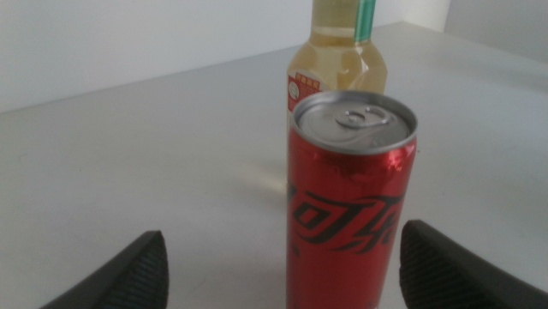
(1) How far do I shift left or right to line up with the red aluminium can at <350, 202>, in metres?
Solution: right by 0.029 m
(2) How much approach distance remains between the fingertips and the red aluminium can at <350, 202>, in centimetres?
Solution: 4.6 cm
